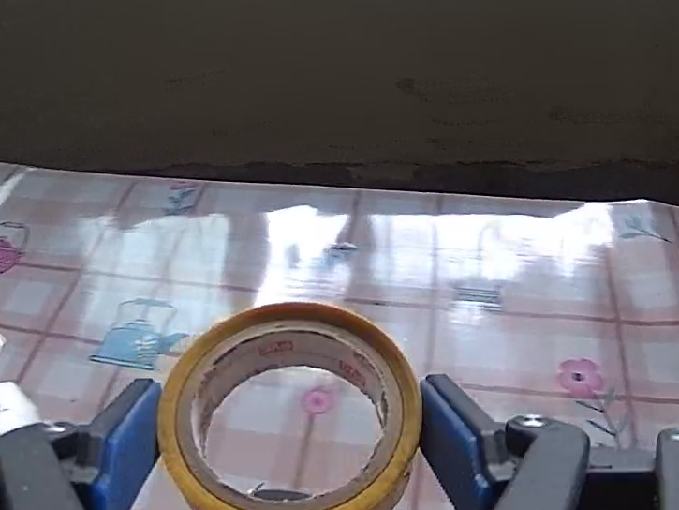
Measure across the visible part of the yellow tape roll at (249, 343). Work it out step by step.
Real span: about 4.9 cm
Edges: (157, 428), (420, 428)
Span in the image = 420 - 157 = 263 px
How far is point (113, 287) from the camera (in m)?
0.503
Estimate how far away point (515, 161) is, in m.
1.194
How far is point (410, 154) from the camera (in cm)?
120.3
